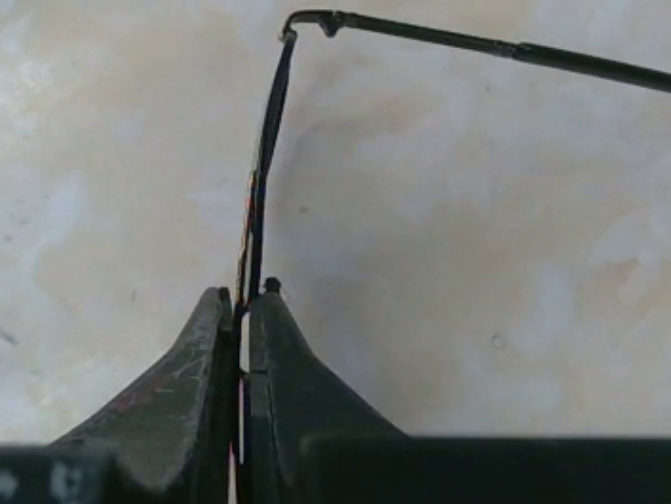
Question: What is the distance between the camera and the point at [498, 413] (mm)? Digits only.
Answer: 207

Question: how far is it the point at [191, 278] to the point at [498, 413]
Use mm. Digits only.
Answer: 90

Question: Looking at this photo, what's the depth of the point at [453, 202] (mm)? Digits only.
Answer: 211

Question: is the point at [14, 92] further away than 90 millimetres from cam
True or false?
Answer: true

Question: Tell me how far into the scene the point at [335, 8] sits, measured from the camera. Use mm. Digits only.
Answer: 212

Question: How far apart are the point at [335, 8] and the point at [453, 202] in real space, point to point (mm)? Digits only.
Answer: 65

Question: Give the depth of the point at [599, 84] relative to the camera. Use mm. Digits only.
Answer: 220

Question: what is distance between the point at [14, 92] and the point at [670, 160]
Use mm. Digits only.
Answer: 187

